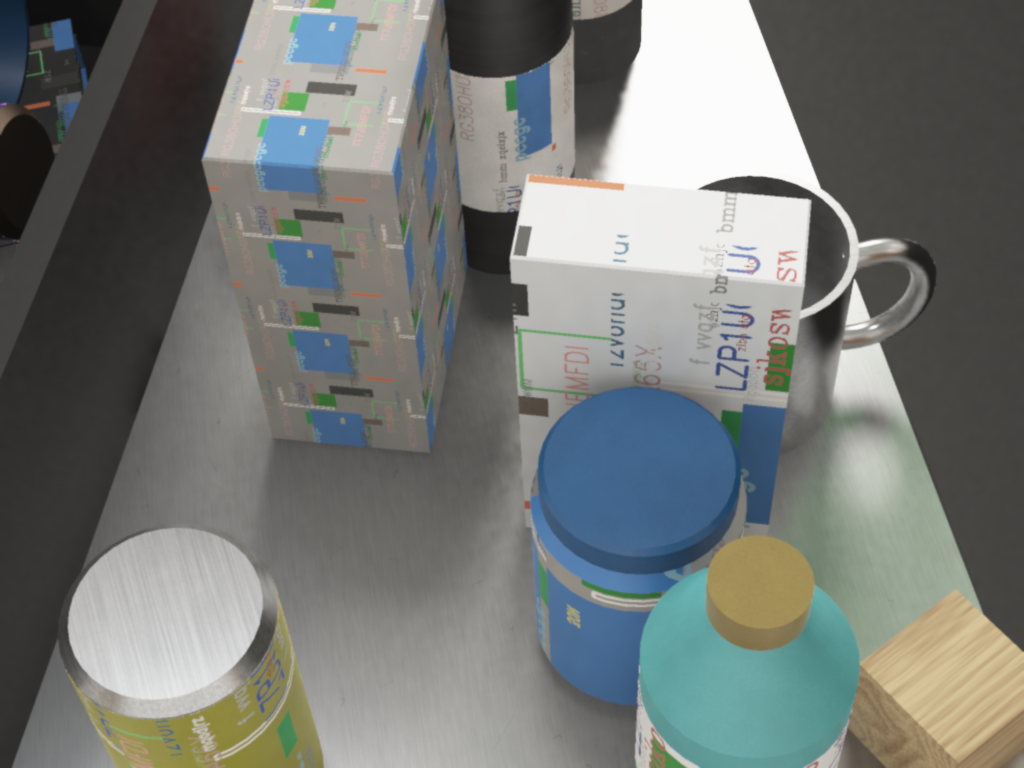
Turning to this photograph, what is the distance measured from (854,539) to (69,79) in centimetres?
39.7

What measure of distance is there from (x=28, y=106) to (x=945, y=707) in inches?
18.36

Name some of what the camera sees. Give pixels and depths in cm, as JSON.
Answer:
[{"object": "bottle", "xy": [746, 666], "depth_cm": 51.1}, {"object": "jar", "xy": [625, 525], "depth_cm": 56.5}]

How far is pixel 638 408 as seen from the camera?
1.941 ft

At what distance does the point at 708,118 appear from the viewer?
81.5 centimetres

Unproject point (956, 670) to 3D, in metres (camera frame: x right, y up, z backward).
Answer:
(0.148, -0.095, -0.597)

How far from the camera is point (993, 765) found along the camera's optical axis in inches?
24.24

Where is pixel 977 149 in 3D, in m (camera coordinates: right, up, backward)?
(0.247, 0.124, -0.952)

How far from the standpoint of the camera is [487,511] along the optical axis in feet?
2.280

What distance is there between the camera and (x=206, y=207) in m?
0.789

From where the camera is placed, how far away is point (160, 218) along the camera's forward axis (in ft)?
2.395

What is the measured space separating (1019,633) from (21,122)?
2.044 feet

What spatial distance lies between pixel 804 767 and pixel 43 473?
0.937 feet

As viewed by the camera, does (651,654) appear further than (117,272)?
No

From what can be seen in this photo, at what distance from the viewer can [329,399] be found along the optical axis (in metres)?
0.691

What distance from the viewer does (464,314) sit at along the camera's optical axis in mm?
753

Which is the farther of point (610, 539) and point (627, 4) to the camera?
point (627, 4)

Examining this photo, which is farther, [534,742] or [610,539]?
[534,742]
